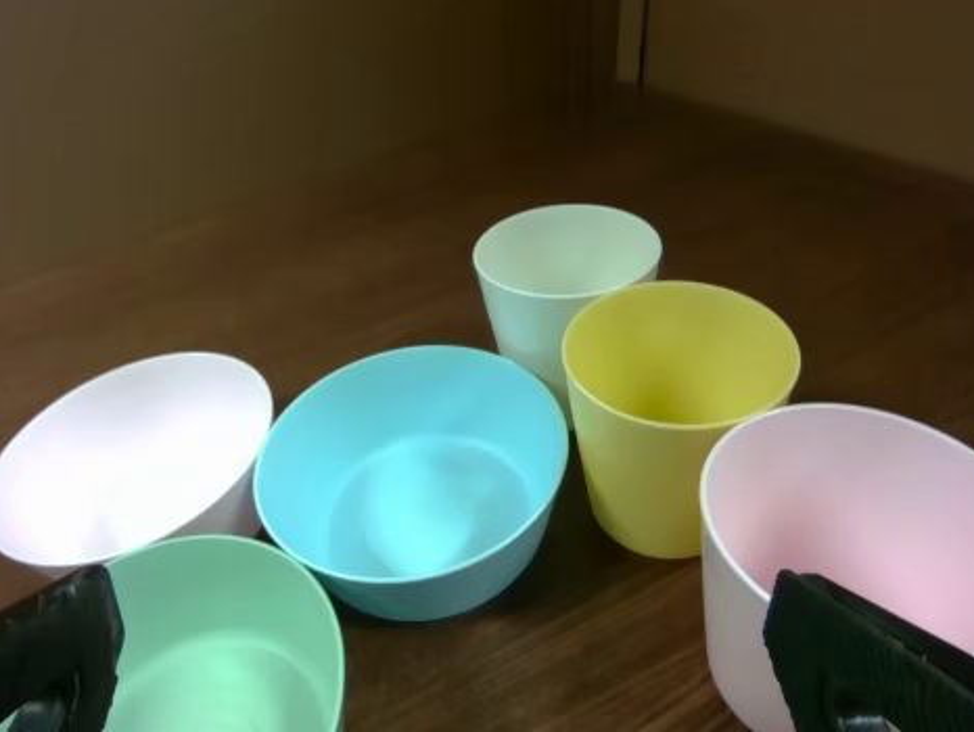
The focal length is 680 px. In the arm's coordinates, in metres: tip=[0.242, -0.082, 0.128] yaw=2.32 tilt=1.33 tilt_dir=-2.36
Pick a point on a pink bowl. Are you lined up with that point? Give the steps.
Pink bowl: pixel (849, 494)
Spot straight below the gripper: below the picture
Gap right in the picture ~ 0.108 m
Gap up in the picture ~ 0.084 m
Picture right, in the arm's axes = (cos(yaw), sin(yaw)) = (cos(2.32), sin(2.32)) = (-0.681, 0.732)
Picture up, in the arm's axes = (-sin(yaw), cos(yaw)) = (-0.732, -0.681)
Move = gap right * picture right + gap up * picture up = 0.108 * (-0.681, 0.732) + 0.084 * (-0.732, -0.681) = (-0.135, 0.022) m
Goal = tip + move = (0.242, -0.082) + (-0.135, 0.022) = (0.107, -0.060) m
Length of the move = sqrt((-0.135)**2 + 0.022**2) = 0.137 m
Lined up (within 0.02 m)? 0.137 >= 0.02, so no
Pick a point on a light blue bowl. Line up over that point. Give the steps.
Light blue bowl: pixel (412, 459)
Spot straight below the gripper: below the picture
Gap right in the picture ~ -0.041 m
Gap up in the picture ~ 0.164 m
Picture right, in the arm's axes = (cos(yaw), sin(yaw)) = (cos(2.32), sin(2.32)) = (-0.681, 0.732)
Picture up, in the arm's axes = (-sin(yaw), cos(yaw)) = (-0.732, -0.681)
Move = gap right * picture right + gap up * picture up = -0.041 * (-0.681, 0.732) + 0.164 * (-0.732, -0.681) = (-0.092, -0.142) m
Goal = tip + move = (0.242, -0.082) + (-0.092, -0.142) = (0.150, -0.224) m
Length of the move = sqrt((-0.092)**2 + (-0.142)**2) = 0.169 m
Lined up already (within 0.02 m)? 0.169 >= 0.02, so no
